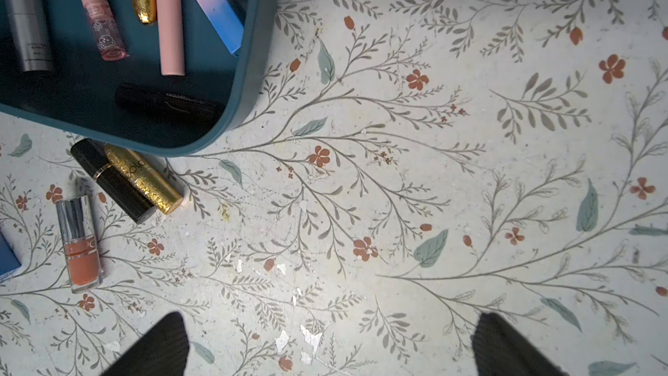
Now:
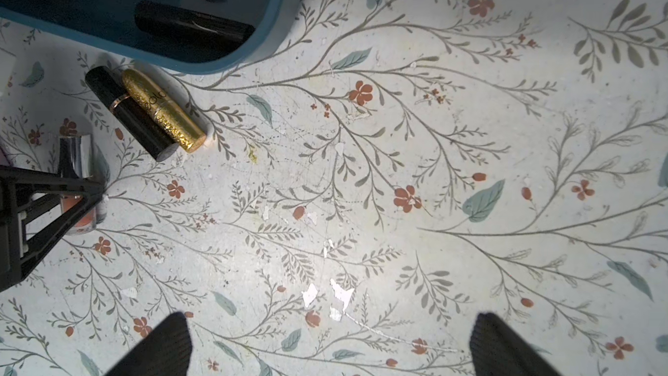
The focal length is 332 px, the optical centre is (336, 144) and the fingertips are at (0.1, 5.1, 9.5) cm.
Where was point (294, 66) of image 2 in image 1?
[260, 134]
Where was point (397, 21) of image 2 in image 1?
[348, 94]
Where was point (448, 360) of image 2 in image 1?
out of view
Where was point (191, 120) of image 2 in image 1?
[168, 184]
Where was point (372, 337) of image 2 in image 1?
out of view
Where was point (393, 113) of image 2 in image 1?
[348, 173]
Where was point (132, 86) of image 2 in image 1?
[114, 157]
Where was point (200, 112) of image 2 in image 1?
[177, 176]
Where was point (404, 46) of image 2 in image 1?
[354, 115]
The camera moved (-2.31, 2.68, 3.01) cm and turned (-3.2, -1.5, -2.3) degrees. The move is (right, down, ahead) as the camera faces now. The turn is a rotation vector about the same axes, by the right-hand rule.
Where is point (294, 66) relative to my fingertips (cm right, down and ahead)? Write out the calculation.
Same point in image 1: (260, 134)
Lens distortion: small, but non-square pixels can throw off triangulation
Depth ~ 23.5 cm
Right of the camera ~ -3.0 cm
Down from the camera ~ -5.2 cm
Offset = (right, down, depth) - fingertips = (-3.0, -5.2, 23.5) - (0.1, 5.1, 9.5) = (-3.1, -10.3, 14.0) cm
Between the fingers? no
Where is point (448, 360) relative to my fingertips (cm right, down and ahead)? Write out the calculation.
Same point in image 1: out of view, so can't triangulate
Depth ~ 24.2 cm
Right of the camera ~ 8.2 cm
Down from the camera ~ 14.8 cm
Offset = (right, down, depth) - fingertips = (8.2, 14.8, 24.2) - (0.1, 5.1, 9.5) = (8.1, 9.7, 14.7) cm
Between the fingers? no
